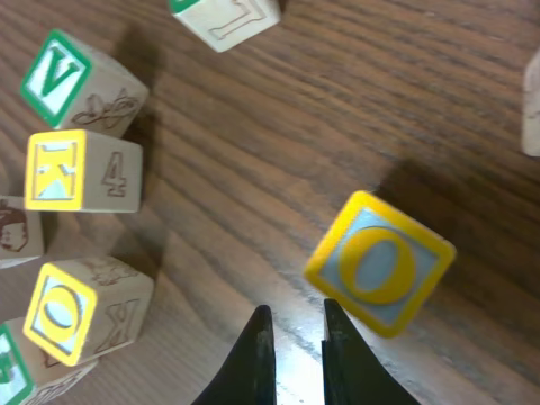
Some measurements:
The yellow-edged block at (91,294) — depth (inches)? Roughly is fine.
5 in

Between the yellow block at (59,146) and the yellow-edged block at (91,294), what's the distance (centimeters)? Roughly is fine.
6 cm

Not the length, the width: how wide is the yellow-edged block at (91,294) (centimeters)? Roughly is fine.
4 cm

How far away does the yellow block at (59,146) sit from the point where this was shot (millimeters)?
137 mm

